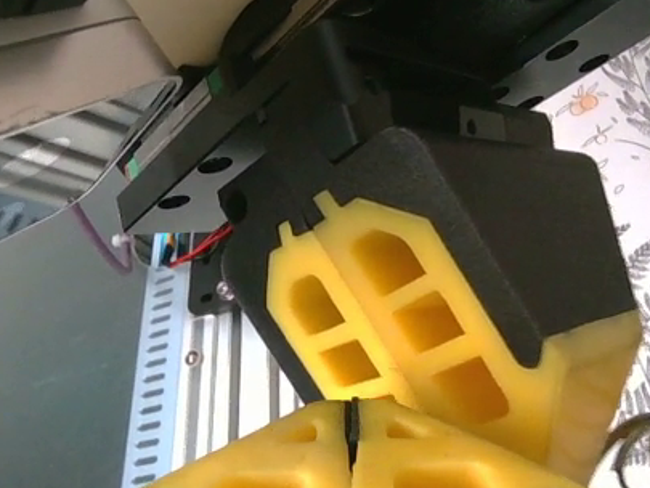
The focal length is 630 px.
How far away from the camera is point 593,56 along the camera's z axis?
121mm

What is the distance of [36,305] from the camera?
1.793 feet

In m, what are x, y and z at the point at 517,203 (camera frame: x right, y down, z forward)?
(0.030, -0.006, 0.096)

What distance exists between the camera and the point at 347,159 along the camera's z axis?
0.302 ft

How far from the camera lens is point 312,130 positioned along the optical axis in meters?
0.095

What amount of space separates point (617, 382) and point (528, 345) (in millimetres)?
27

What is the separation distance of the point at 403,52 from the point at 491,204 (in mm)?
30

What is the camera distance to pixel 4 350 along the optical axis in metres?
0.539

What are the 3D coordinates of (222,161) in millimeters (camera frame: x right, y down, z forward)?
(-19, -16, 118)

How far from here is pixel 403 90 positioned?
0.101m

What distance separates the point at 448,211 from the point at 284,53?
0.117 ft

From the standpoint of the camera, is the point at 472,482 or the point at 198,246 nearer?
the point at 472,482

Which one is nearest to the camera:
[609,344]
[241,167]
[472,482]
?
[472,482]

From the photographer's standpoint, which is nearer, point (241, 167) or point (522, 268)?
point (522, 268)

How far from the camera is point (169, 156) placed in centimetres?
12.1

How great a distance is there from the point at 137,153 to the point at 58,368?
0.421 metres

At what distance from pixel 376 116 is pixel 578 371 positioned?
4.7 cm

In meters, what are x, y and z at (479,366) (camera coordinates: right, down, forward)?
(0.024, 0.019, 0.097)

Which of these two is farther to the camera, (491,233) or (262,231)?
(262,231)

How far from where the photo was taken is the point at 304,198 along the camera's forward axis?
0.328 ft

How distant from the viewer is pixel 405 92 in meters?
0.102

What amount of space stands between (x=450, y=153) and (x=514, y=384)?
0.112 feet

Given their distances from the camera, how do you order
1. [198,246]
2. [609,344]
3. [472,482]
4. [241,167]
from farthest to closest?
[198,246]
[241,167]
[609,344]
[472,482]
